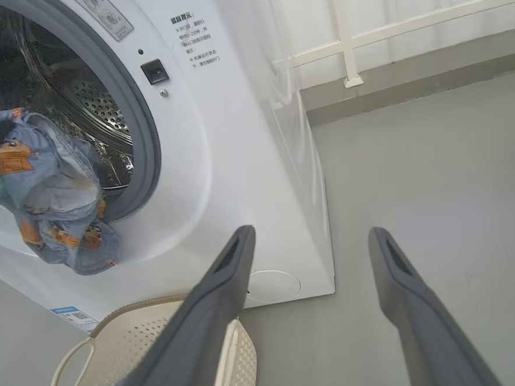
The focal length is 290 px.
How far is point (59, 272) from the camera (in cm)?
46.9
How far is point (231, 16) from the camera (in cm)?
26.2
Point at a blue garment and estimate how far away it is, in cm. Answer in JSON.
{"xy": [45, 177], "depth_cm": 31.4}
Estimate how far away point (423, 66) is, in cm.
103.5
